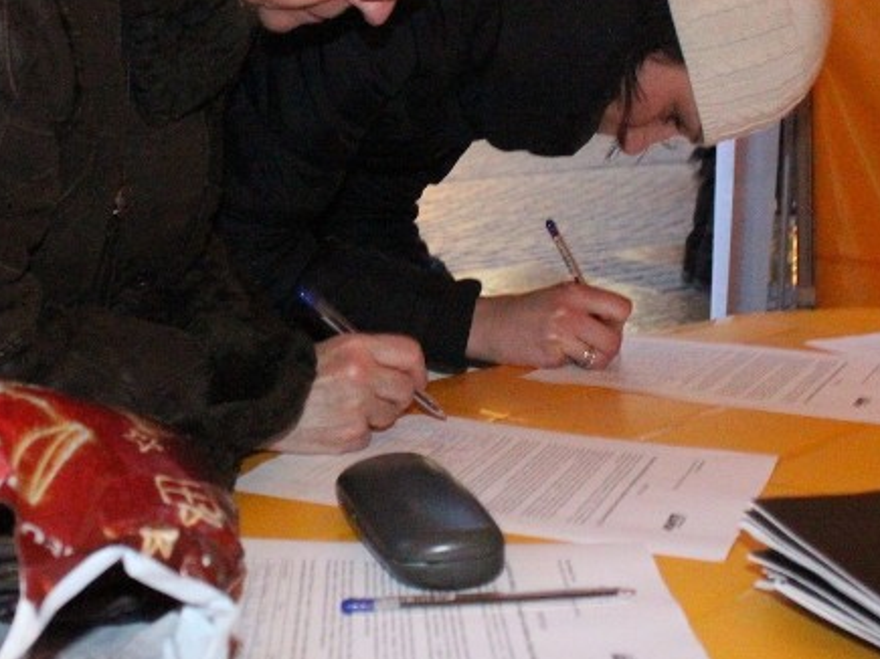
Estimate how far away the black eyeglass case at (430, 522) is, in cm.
103.3
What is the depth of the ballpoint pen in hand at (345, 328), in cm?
171.7
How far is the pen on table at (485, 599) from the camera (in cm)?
98.4
